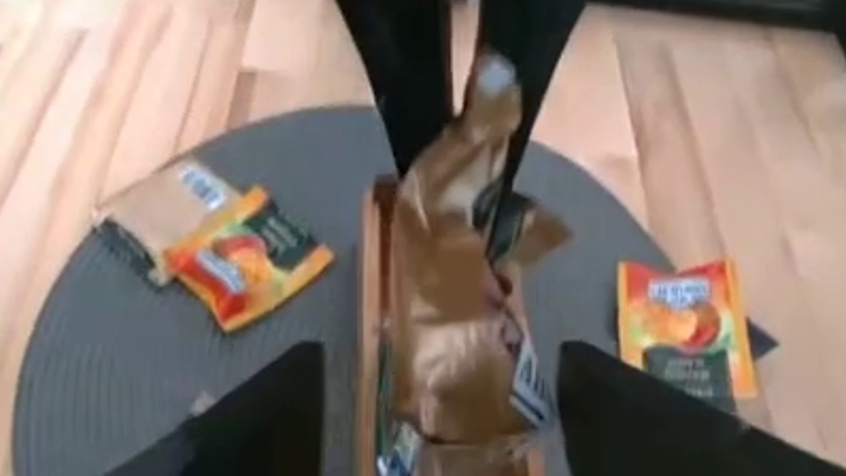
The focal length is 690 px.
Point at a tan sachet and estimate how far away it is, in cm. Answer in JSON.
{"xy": [472, 398], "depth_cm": 9.8}
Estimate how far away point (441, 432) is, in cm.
9.6
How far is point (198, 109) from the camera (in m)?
0.450
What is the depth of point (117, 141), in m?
0.429
